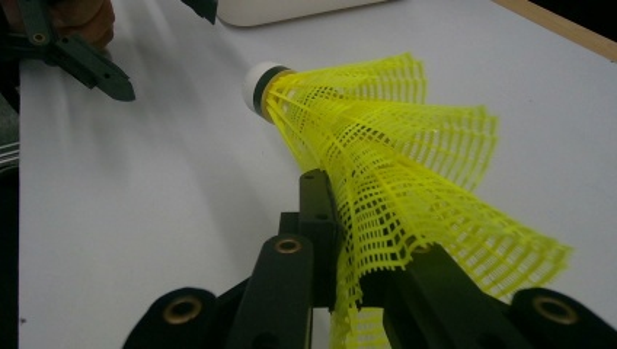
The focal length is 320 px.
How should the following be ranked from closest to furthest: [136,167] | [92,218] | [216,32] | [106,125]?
[92,218], [136,167], [106,125], [216,32]

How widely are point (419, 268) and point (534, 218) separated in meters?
0.176

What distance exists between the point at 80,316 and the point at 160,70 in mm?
199

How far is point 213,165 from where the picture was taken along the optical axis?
209 millimetres

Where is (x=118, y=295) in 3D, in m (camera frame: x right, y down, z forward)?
(-0.094, 0.060, 0.156)

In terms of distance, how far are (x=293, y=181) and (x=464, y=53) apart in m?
0.234

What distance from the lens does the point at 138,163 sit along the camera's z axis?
0.207m

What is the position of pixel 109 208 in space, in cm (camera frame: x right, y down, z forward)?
(-11.7, 2.0, 18.5)

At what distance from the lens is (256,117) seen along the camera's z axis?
0.785ft

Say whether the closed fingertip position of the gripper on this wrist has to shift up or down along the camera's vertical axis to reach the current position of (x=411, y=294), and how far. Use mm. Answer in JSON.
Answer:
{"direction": "down", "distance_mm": 17}

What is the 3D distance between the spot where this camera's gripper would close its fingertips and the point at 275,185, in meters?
0.093

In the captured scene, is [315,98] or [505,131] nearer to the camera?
[315,98]

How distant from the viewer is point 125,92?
0.183 m

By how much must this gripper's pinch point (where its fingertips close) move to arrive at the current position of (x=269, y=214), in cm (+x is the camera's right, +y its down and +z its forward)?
(-3.1, 1.7, 7.5)

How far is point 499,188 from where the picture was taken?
0.209 metres

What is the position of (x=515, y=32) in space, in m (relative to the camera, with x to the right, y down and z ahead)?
(0.228, -0.155, 0.344)

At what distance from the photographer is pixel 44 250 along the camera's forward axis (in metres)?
0.168

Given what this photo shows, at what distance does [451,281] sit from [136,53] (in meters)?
0.317

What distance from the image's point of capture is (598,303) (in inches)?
6.47

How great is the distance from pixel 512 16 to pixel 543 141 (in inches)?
8.41

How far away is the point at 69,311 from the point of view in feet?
0.492

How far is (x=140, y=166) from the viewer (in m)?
0.206

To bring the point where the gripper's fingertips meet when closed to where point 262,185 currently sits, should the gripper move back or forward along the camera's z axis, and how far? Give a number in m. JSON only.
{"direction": "forward", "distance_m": 0.088}

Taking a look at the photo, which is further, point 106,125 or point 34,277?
point 106,125

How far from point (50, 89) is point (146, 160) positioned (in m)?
0.119

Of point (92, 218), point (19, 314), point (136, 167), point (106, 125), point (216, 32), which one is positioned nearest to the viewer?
point (19, 314)
